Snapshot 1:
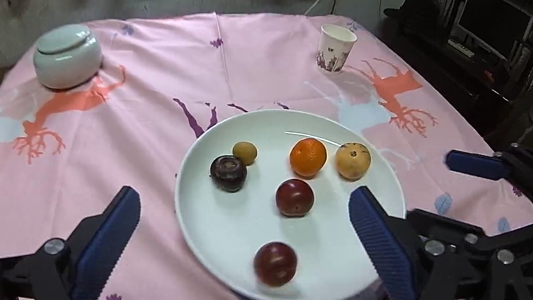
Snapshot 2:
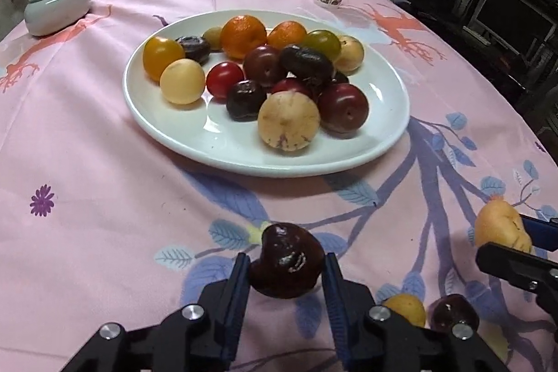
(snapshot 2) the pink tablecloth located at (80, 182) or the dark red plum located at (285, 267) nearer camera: the dark red plum
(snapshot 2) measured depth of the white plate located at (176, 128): 19 cm
